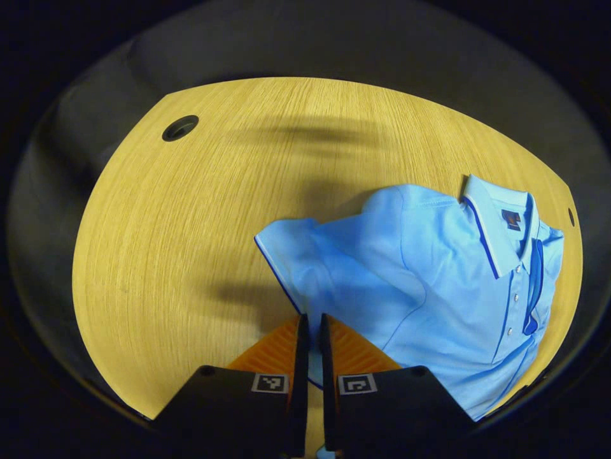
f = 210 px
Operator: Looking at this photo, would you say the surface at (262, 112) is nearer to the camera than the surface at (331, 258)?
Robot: No.
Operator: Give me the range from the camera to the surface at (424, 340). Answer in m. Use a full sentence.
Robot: The surface at (424, 340) lies at roughly 0.118m from the camera.
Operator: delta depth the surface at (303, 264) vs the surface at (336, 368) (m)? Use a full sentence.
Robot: The depth gap between the surface at (336, 368) and the farther surface at (303, 264) is 0.070m.
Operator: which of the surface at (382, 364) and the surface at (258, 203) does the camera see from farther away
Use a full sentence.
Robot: As for the surface at (382, 364) and the surface at (258, 203), the farther away is the surface at (258, 203).
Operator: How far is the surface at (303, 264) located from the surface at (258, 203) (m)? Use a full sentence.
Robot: In the real scene, the surface at (303, 264) and the surface at (258, 203) are separated by 0.067m, point to point.
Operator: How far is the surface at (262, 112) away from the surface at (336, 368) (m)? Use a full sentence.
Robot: Taking depth into account, the surface at (262, 112) and the surface at (336, 368) are 0.273m apart.
